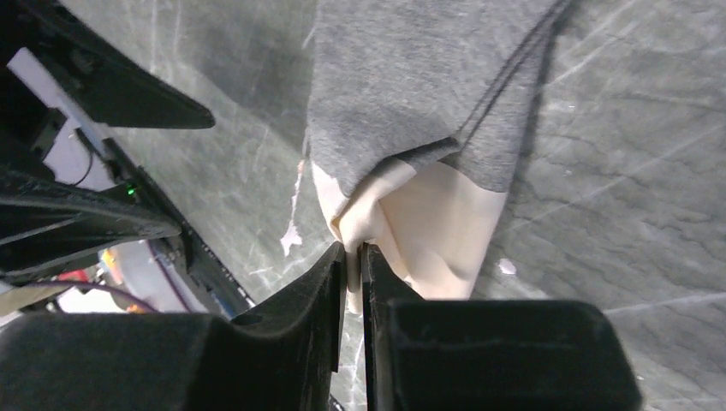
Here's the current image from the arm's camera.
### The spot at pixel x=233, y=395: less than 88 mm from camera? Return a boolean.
True

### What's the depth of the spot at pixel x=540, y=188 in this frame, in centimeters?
Approximately 12.4 cm

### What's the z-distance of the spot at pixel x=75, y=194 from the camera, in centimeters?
Approximately 15.4 cm

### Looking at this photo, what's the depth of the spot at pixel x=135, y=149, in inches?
Approximately 16.5 in

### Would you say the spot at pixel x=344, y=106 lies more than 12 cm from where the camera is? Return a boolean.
True

